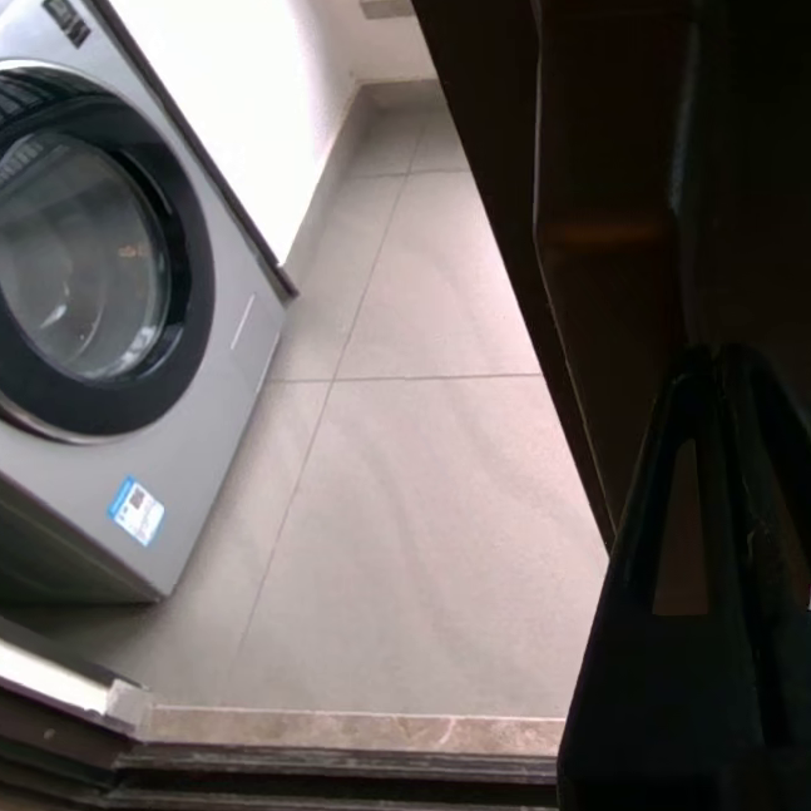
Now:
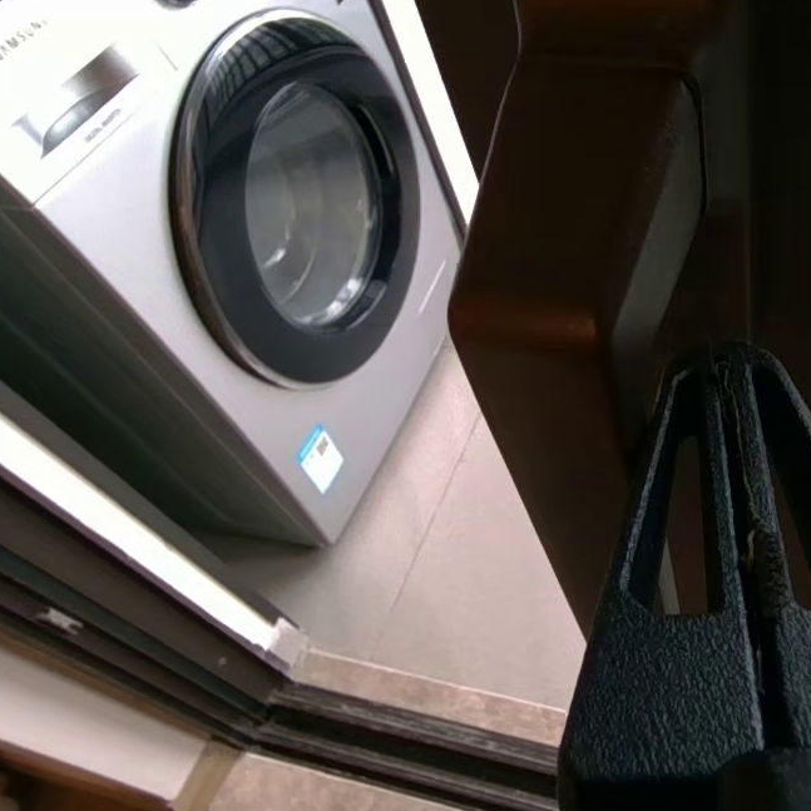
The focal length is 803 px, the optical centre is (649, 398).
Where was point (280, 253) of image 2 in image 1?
[60, 309]
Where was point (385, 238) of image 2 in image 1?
[176, 281]
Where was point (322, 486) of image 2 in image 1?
[144, 539]
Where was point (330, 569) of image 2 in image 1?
[169, 622]
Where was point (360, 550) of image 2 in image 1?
[199, 598]
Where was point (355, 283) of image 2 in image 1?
[149, 330]
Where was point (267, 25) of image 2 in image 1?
[1, 75]
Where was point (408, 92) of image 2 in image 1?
[184, 135]
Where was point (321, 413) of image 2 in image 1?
[129, 464]
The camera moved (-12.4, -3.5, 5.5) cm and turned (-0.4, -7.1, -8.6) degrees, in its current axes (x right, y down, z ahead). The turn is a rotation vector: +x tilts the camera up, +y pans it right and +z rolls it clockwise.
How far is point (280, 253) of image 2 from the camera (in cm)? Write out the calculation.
Same point in image 1: (60, 309)
Lens distortion: too large to triangulate
Depth by eye ≈ 103.7 cm
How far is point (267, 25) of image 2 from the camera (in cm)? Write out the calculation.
Same point in image 1: (1, 75)
Lens distortion: too large to triangulate
Depth by eye ≈ 92.6 cm
